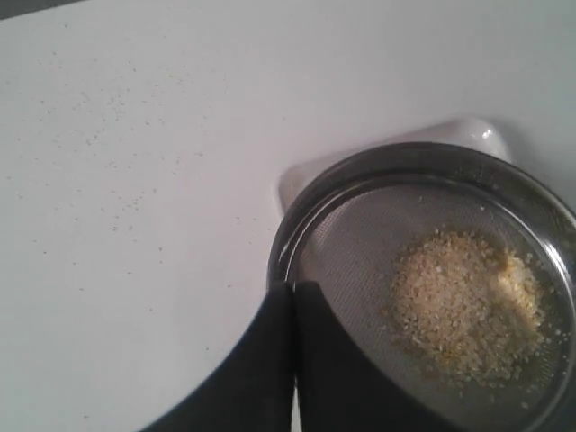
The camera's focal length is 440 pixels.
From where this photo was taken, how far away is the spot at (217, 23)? 49.0 cm
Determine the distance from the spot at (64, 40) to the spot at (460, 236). 46.6 cm
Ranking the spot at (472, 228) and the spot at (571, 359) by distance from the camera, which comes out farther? the spot at (472, 228)
